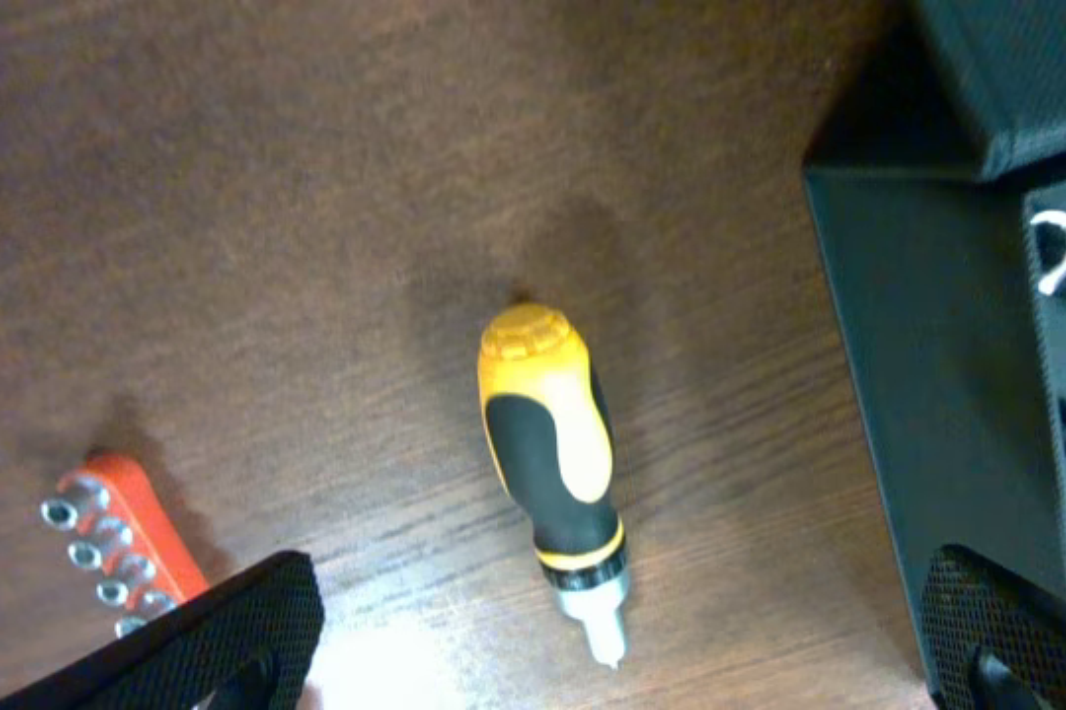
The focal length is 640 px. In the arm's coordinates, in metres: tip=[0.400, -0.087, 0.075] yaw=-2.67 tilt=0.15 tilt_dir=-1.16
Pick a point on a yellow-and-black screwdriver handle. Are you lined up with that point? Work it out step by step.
Yellow-and-black screwdriver handle: at (547, 425)
Spot straight below the gripper: (620, 388)
Offset right in the picture ~ -0.017 m
Offset up in the picture ~ 0.003 m
Picture right, in the arm's axes = (cos(yaw), sin(yaw)) = (cos(-2.67), sin(-2.67)) = (-0.891, -0.454)
Picture up, in the arm's axes = (-sin(yaw), cos(yaw)) = (0.454, -0.891)
Move = offset right * picture right + offset up * picture up = -0.017 * (-0.891, -0.454) + 0.003 * (0.454, -0.891) = (0.017, 0.005) m
Goal = tip + move = (0.400, -0.087) + (0.017, 0.005) = (0.417, -0.082) m
Length of the move = sqrt(0.017**2 + 0.005**2) = 0.018 m
Lined up (within 0.02 m)? 0.018 < 0.02, so yes
